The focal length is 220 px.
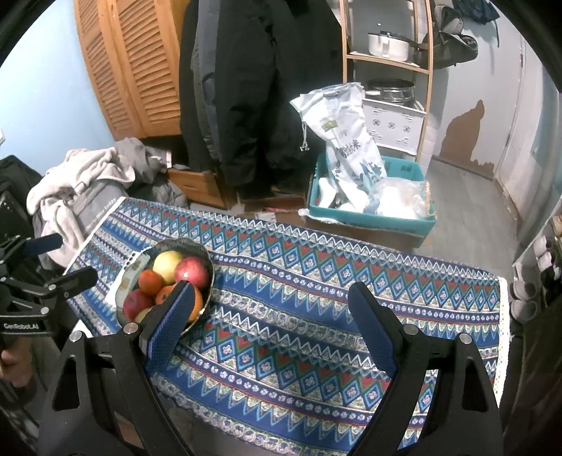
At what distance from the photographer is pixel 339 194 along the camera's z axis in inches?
23.07

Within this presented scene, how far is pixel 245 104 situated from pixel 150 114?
56.6cm

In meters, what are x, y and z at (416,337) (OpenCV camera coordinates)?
(0.057, 0.044, 0.063)

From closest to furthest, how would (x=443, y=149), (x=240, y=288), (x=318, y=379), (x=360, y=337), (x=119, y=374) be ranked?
(x=119, y=374) < (x=318, y=379) < (x=360, y=337) < (x=240, y=288) < (x=443, y=149)

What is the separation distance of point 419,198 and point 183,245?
22.20 inches

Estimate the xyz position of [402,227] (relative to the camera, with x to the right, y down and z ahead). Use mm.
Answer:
(336, 3, 485)

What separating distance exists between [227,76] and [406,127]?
1.841 feet

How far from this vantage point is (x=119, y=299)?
0.37m

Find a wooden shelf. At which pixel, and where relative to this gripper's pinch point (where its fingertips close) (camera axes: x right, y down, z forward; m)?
[386, 60], offset (0.359, -0.559, 0.326)

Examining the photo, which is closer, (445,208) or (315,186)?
(315,186)

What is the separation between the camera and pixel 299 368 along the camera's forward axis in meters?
0.29

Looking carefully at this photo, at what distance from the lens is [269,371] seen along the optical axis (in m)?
0.28

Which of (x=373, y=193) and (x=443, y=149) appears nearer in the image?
(x=373, y=193)

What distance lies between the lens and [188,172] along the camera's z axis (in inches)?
38.19

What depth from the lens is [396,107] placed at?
1.690ft

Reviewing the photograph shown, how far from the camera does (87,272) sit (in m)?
0.13

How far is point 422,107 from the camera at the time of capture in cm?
50.4

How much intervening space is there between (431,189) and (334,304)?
113.6cm
